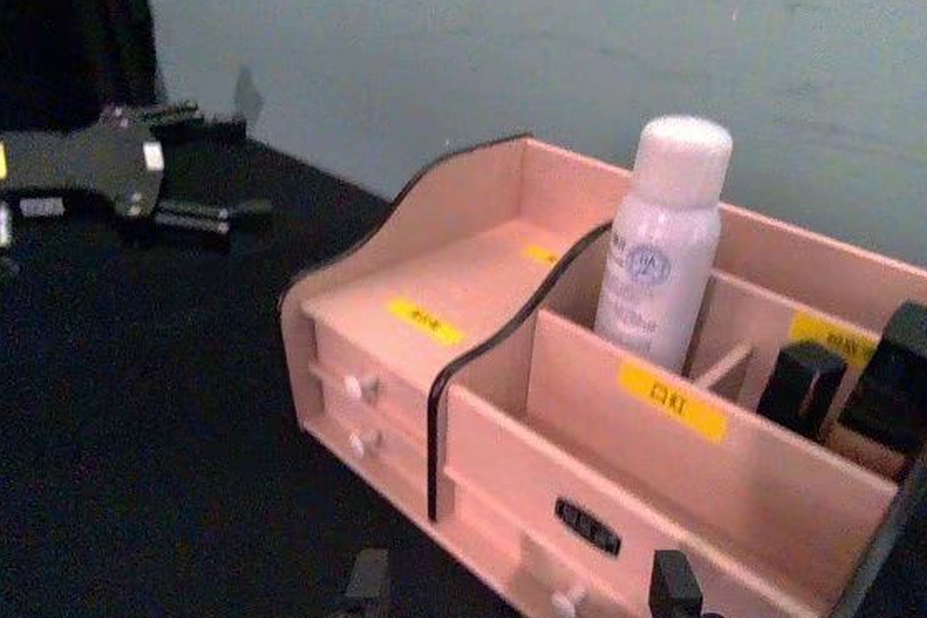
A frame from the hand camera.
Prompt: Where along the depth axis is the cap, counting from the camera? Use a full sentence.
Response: The cap has a depth from the camera of 24.2 cm.

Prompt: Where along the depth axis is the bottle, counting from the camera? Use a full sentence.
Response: The bottle has a depth from the camera of 25.6 cm.

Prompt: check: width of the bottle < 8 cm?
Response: Yep.

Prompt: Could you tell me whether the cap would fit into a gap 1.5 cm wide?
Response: Nope.

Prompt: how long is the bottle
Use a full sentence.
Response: The longest side of the bottle is approximately 9.8 cm.

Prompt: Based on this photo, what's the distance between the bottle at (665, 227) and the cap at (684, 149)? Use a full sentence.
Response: The bottle at (665, 227) and the cap at (684, 149) are 3.0 cm apart.

